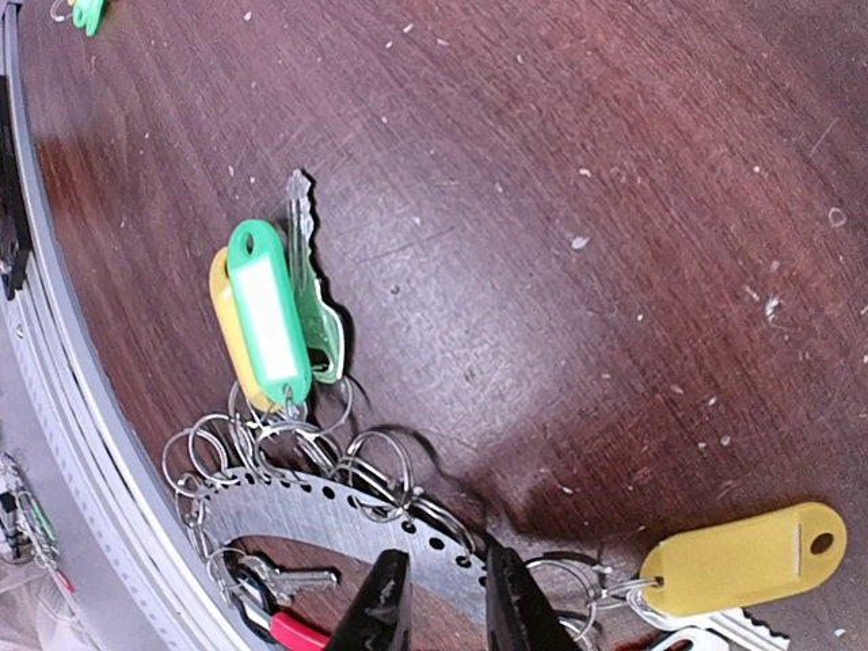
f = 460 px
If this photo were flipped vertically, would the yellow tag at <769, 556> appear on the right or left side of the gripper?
Right
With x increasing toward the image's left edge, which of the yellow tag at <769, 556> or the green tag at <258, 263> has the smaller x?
The yellow tag
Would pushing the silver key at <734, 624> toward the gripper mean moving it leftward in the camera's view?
Yes
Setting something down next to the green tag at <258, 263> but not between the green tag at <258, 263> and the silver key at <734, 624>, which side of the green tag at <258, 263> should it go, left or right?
Left
